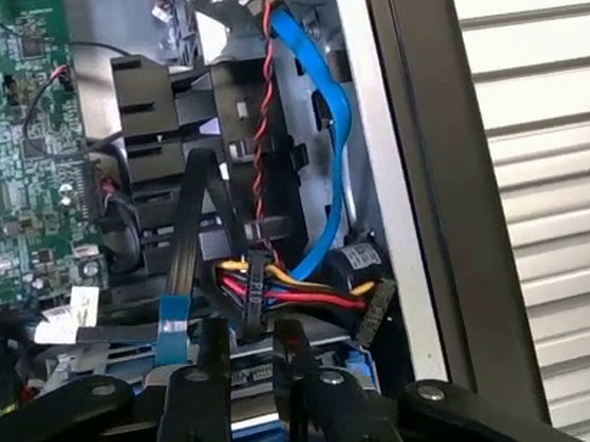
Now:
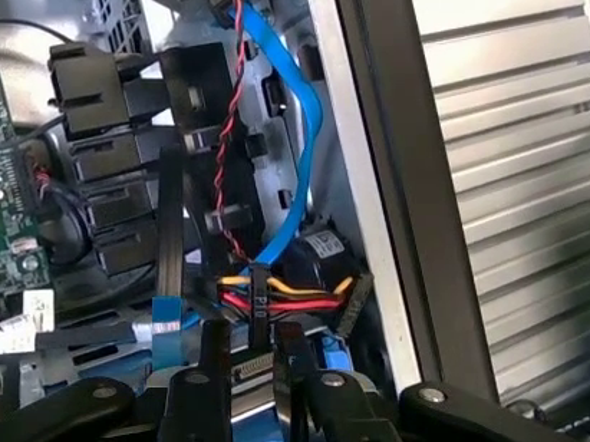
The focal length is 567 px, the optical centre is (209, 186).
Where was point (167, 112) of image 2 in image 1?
[214, 121]
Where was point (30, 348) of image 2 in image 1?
[72, 340]
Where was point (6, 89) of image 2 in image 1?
[83, 107]
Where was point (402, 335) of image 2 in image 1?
[431, 346]
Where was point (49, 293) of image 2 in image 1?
[95, 290]
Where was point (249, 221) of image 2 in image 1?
[290, 233]
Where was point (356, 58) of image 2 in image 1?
[387, 59]
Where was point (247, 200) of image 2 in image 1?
[290, 211]
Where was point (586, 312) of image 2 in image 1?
out of view
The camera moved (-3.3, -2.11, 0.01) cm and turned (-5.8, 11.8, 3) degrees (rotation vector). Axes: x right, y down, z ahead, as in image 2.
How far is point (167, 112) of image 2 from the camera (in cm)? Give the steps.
Match in image 1: (214, 121)
Lens distortion: small
With the camera's turn undone = (214, 121) rotated by (5.8, -11.8, -3) degrees = (90, 63)
Shift in x = 90 - 167 = -77 px
Pixels from centre = 90 - 209 = -119 px
Depth = (focal length · move right - pixels from centre · move ahead) / shift = (567 · (-3.3) - (-119) · 0.01) / (-77) = (-1871.1 - (-1.19)) / (-77) = -1869.91 / (-77) = 24.3 cm
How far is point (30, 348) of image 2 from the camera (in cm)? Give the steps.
Match in image 1: (72, 340)
Lens distortion: small
With the camera's turn undone = (72, 340) rotated by (5.8, -11.8, -3) degrees = (-48, 299)
Shift in x = -48 - 30 = -78 px
Pixels from centre = -48 - 209 = -257 px
Depth = (focal length · move right - pixels from centre · move ahead) / shift = (567 · (-3.3) - (-257) · 0.01) / (-78) = (-1871.1 - (-2.57)) / (-78) = -1868.53 / (-78) = 24.0 cm
